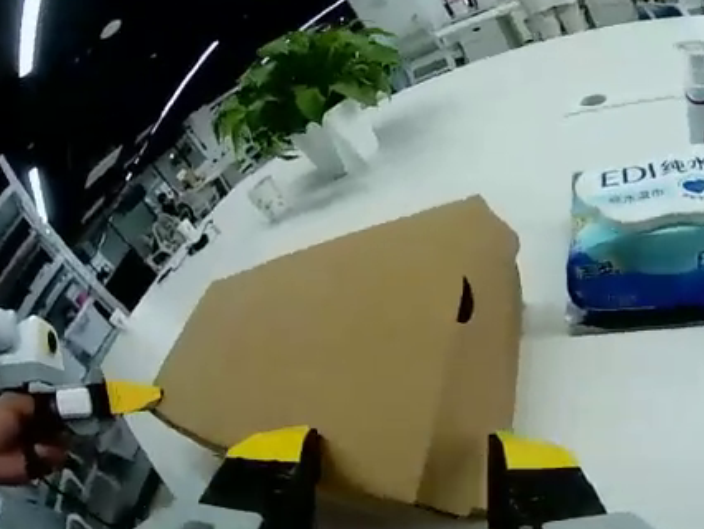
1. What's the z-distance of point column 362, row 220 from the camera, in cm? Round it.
47 centimetres
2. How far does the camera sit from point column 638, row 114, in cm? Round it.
28 centimetres
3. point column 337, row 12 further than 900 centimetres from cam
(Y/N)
N
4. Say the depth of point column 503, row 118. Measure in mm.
466 millimetres
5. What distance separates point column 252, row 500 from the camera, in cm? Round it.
7 centimetres
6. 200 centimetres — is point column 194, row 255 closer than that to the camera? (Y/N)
Y
